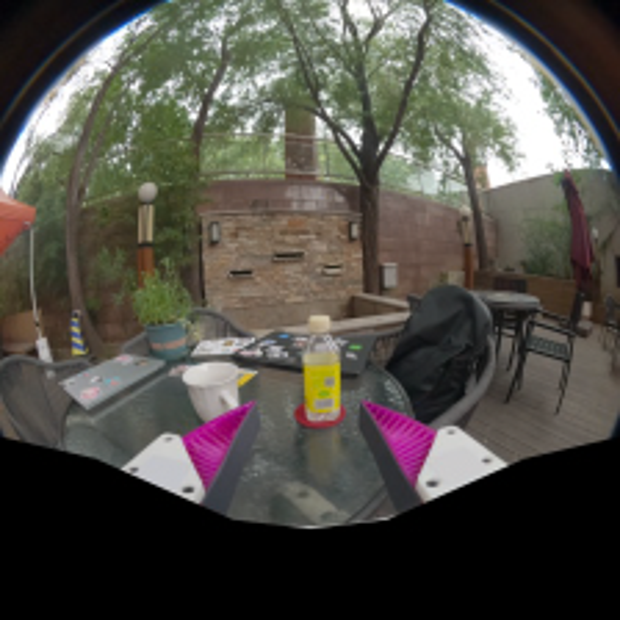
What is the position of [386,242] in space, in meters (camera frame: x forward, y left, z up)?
(4.065, -1.329, 1.185)

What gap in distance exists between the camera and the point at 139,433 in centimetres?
29.1

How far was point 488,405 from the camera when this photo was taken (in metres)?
1.390

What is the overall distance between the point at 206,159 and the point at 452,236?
5.185 m

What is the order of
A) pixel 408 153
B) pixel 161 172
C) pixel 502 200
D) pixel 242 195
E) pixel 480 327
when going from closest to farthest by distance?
pixel 480 327 → pixel 161 172 → pixel 242 195 → pixel 408 153 → pixel 502 200

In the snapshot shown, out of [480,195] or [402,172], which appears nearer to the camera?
[402,172]

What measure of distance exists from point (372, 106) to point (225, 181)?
2.835 meters

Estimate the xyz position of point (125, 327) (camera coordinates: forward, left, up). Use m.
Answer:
(2.929, 2.897, -0.302)

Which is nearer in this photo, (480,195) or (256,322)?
(256,322)

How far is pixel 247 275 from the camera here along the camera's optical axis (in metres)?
3.424

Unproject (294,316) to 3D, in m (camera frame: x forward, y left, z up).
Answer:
(3.762, 0.261, -0.128)

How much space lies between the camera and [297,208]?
353.0 centimetres

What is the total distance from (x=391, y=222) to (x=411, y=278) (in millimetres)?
1133

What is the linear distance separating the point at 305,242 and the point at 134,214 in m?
2.557

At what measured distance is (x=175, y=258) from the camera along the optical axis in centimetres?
256.3

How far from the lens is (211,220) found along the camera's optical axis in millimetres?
3117

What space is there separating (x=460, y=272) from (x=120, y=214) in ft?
21.236

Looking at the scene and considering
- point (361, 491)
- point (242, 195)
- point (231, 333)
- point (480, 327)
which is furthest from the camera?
point (242, 195)

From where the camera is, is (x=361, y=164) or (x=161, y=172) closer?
(x=161, y=172)

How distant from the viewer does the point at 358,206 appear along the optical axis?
12.648 ft

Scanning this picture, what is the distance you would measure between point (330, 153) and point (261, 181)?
132.5cm

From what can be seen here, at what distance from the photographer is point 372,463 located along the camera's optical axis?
0.274 m

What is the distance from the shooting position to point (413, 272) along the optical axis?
439.2 cm
